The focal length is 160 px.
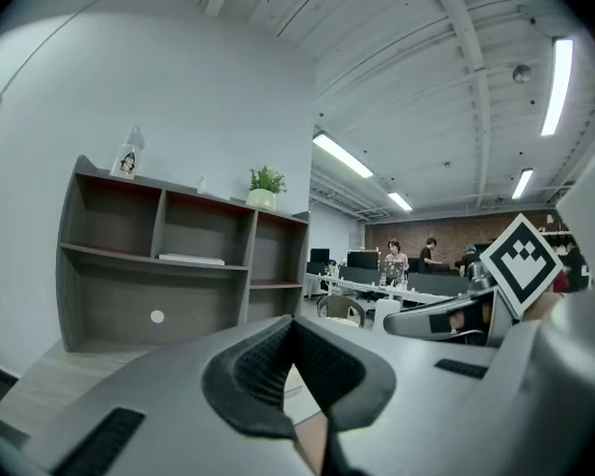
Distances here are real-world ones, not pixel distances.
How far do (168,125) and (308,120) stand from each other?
0.80 m

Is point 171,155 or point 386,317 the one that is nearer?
point 386,317

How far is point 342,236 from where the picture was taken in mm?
4910

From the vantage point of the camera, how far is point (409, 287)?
1.88 metres

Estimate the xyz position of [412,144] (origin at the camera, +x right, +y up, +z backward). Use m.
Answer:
(1.732, 1.391, -1.960)

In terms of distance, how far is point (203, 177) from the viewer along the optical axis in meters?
0.47

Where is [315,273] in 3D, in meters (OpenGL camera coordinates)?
(0.387, -0.746, -3.350)

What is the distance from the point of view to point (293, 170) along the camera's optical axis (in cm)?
81.9

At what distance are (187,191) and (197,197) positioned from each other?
34 mm

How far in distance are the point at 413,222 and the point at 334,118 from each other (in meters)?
4.08

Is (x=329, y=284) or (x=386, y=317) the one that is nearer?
(x=386, y=317)

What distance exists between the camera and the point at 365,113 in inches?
63.85

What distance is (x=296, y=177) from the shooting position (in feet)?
2.73

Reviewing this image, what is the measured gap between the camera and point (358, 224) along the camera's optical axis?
211.47 inches

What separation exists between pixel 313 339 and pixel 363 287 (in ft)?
8.60

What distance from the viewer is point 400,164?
251.5cm

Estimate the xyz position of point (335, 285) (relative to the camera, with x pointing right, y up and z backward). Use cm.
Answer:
(72.3, -90.3, -299.9)

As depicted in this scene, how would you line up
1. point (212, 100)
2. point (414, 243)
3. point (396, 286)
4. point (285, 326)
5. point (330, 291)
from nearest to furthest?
1. point (285, 326)
2. point (212, 100)
3. point (396, 286)
4. point (330, 291)
5. point (414, 243)

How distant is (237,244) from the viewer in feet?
2.06

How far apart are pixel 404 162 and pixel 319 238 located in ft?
8.73

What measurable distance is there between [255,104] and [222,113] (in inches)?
8.05

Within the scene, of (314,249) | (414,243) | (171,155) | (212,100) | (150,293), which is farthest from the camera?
(414,243)

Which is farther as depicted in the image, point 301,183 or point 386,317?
point 301,183
